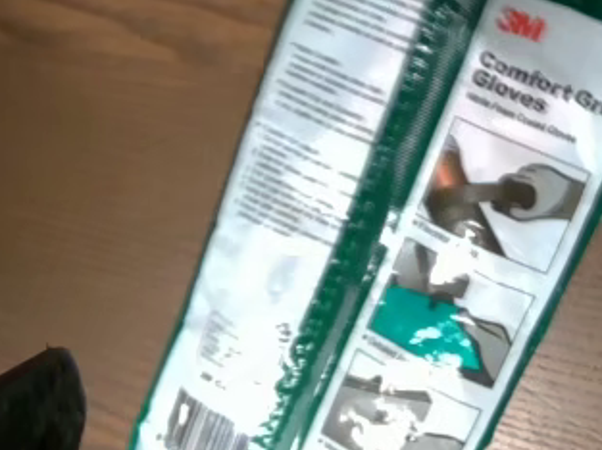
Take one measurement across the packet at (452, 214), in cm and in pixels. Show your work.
Physical span ~ 13.8 cm
Endpoints: (242, 136), (577, 261)
Span in pixels = sqrt((577 - 242)**2 + (261 - 136)**2) = 358 px
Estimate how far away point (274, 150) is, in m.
0.250
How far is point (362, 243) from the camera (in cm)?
24.5
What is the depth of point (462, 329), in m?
0.239
